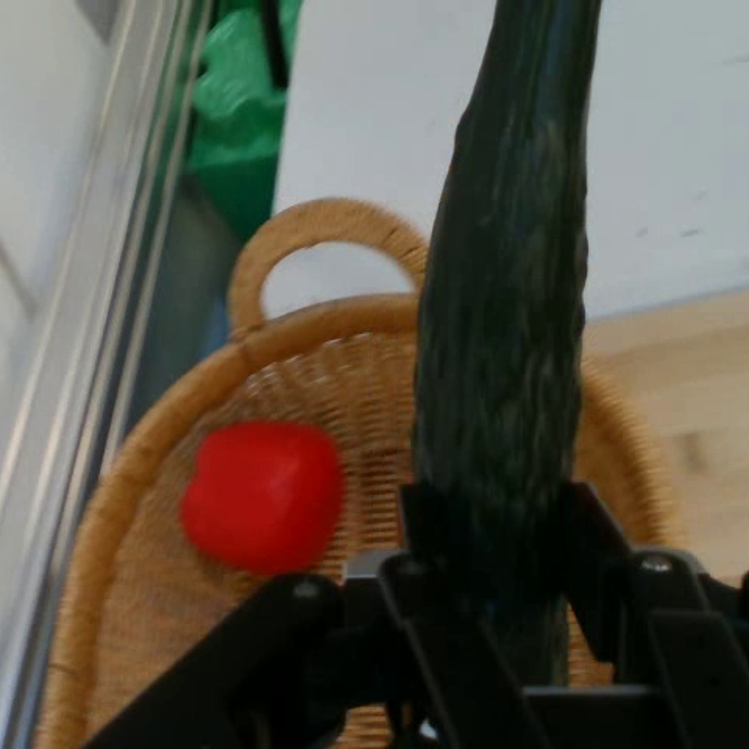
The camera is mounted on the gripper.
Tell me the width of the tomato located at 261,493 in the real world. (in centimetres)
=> 7.2 cm
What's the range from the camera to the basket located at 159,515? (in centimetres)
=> 46.6 cm
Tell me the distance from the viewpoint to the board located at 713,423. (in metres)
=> 0.437 m
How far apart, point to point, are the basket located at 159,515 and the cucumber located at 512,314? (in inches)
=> 13.2 in
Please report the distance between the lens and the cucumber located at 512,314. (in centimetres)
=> 16.1 cm
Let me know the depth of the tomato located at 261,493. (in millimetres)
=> 415 mm
